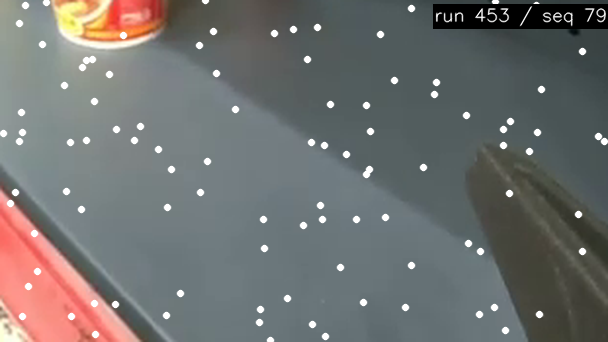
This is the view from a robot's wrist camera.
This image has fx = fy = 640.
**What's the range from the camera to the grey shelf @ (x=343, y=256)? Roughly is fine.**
Somewhere near 0.25 m.

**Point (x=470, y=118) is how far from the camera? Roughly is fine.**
Point (x=470, y=118) sits about 0.32 m away.

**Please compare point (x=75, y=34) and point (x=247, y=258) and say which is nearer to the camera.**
Point (x=247, y=258), I think.

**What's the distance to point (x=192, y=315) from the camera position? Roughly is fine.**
About 0.22 m.

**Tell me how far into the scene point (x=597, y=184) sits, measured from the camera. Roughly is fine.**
0.30 m, roughly.

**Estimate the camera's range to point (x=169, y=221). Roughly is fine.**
Close to 0.25 m.

